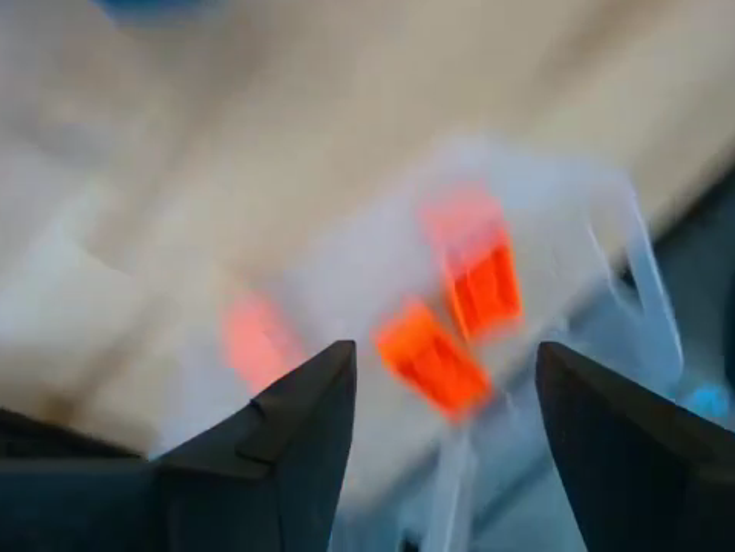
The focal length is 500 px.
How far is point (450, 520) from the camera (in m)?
0.310
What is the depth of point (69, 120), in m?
0.169
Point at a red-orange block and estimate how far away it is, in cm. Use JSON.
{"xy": [464, 221], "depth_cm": 24.4}
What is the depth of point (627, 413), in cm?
7.3
